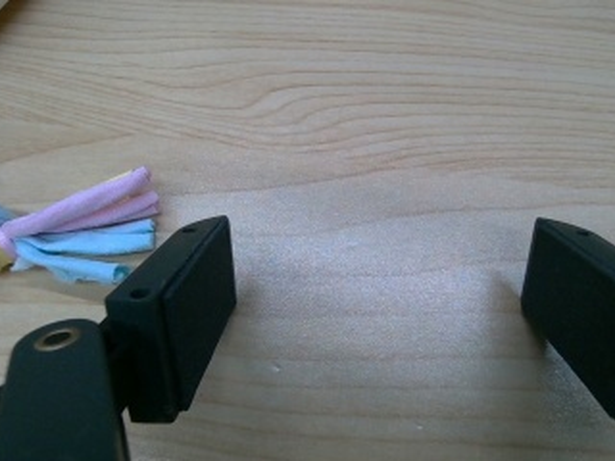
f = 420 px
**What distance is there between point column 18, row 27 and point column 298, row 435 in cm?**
17.2 cm.

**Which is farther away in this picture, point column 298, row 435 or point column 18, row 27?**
Point column 18, row 27.

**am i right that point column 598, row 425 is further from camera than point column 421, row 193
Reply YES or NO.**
NO.

